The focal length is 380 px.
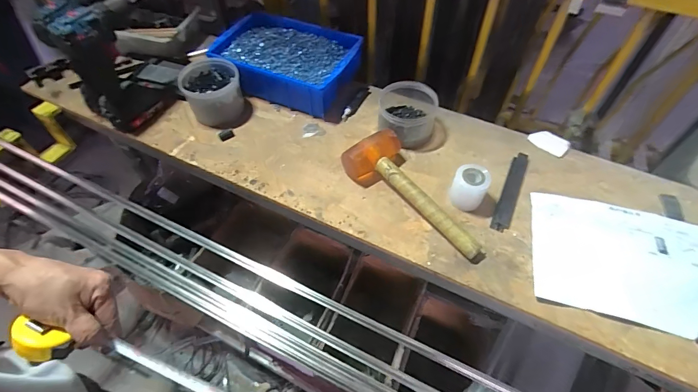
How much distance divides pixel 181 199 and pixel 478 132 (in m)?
1.074

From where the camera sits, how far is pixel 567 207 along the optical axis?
0.654m

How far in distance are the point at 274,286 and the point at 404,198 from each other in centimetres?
26.6

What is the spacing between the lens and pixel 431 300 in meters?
1.170

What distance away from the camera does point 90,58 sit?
2.289 ft

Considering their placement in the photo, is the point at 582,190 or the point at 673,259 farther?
the point at 582,190

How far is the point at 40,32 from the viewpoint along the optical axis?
0.695 m

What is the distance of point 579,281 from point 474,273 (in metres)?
0.169

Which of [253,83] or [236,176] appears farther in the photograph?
[253,83]

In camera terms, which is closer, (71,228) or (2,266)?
(2,266)

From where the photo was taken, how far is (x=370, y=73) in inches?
50.65

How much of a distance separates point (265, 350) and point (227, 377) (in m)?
0.243

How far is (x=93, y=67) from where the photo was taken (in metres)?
0.716

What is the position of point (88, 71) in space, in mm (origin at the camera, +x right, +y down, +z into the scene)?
(-511, -244, 737)

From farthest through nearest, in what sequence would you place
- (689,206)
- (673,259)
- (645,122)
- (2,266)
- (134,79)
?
(645,122) → (134,79) → (689,206) → (673,259) → (2,266)

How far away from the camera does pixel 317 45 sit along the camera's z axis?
2.872 feet

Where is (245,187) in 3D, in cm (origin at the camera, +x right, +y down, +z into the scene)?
(-19.6, -1.6, 71.0)

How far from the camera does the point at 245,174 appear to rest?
727 millimetres

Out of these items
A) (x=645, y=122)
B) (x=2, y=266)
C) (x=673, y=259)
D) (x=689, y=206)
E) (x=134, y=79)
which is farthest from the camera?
(x=645, y=122)

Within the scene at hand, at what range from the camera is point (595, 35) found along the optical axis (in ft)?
4.481

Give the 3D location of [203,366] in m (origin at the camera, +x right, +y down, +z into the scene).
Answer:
(-0.529, 0.621, 1.361)

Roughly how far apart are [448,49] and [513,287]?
2.080 ft

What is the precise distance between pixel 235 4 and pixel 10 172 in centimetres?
87.4
